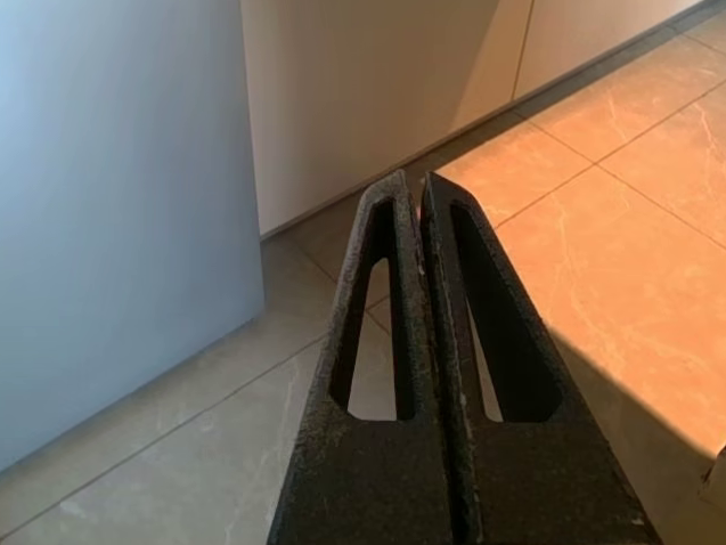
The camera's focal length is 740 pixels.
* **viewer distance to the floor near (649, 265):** 1.25 m
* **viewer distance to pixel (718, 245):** 1.28 m
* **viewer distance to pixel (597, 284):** 1.22 m
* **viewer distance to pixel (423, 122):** 1.25 m
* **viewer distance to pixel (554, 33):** 1.35 m
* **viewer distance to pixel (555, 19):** 1.32 m
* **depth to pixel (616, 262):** 1.25 m
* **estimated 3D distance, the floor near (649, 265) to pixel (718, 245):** 0.14 m
